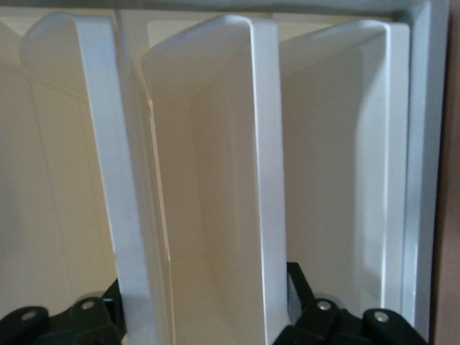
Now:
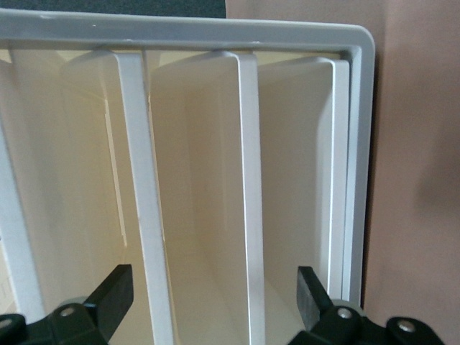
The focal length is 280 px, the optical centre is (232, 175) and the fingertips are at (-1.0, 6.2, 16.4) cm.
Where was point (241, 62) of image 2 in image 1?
[255, 28]
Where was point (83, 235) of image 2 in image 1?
[58, 266]
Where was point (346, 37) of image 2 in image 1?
out of view
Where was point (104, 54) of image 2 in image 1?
[61, 18]
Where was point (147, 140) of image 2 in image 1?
[123, 134]
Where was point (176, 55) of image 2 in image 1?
[168, 26]
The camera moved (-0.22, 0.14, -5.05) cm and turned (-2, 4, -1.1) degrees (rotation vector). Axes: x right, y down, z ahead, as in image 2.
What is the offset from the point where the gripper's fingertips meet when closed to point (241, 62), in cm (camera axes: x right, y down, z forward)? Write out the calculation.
Same point in image 1: (255, 28)
Lens distortion: small
With the camera's turn undone = (255, 28) rotated by (2, -4, 1.1) degrees = (239, 16)
Parallax in y = 16 − 62 = -46 px
Pixels from centre = 16 − 175 = -159 px
Depth = (focal length × move down − pixels from centre × move ahead) / parallax = (280 × 0.14 − (-159) × (-5.05)) / (-46) = (39.2 − 802.95) / (-46) = -763.75 / (-46) = 16.6 cm
Right of the camera = (x − centre x) × depth / focal length = (241 − 232) × 16.6 / 280 = 0.5 cm
Down from the camera = (y − centre y) × depth / focal length = (62 − 175) × 16.6 / 280 = -6.7 cm
From the fingertips = (right, down, depth) − fingertips = (0.5, -6.7, 16.6) − (-1.0, 6.2, 16.4) = (1.5, -12.9, 0.2) cm
Is that point where the fingertips would close? no
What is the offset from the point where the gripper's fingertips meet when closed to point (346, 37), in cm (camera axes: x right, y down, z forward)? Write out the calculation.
Same point in image 1: out of view, so can't triangulate
Depth ≈ 17.4 cm
Right of the camera ≈ 7.2 cm
Down from the camera ≈ -8.7 cm
From the fingertips = (right, down, depth) − fingertips = (7.2, -8.7, 17.4) − (-1.0, 6.2, 16.4) = (8.2, -14.9, 1.0) cm
Is that point where the fingertips would close? no
